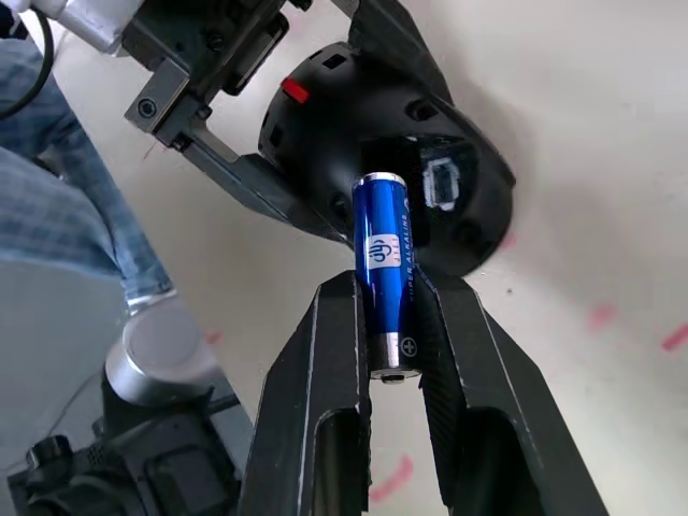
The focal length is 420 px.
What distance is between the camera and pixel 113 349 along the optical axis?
1.160 feet

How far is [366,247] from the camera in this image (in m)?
0.098

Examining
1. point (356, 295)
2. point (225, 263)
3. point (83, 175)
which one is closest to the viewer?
point (356, 295)

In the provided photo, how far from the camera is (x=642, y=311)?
12.5 cm

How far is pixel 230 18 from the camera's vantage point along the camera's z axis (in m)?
0.128

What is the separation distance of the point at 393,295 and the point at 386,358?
0.014 m

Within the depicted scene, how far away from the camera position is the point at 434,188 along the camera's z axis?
0.444ft

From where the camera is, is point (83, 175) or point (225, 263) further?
point (83, 175)

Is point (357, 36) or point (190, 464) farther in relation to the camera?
point (190, 464)

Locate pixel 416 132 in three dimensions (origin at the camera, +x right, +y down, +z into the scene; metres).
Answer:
(0.021, -0.038, 0.133)

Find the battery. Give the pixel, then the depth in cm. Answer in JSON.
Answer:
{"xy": [384, 259], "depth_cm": 9.4}

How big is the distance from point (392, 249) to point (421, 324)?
0.018 m

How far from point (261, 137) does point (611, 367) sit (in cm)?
14.6

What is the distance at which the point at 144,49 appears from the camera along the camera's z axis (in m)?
0.124

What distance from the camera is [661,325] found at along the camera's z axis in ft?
0.403

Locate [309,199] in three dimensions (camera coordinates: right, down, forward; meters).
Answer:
(-0.014, -0.019, 0.149)

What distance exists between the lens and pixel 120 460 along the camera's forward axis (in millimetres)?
291

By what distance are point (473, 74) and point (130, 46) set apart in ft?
0.388
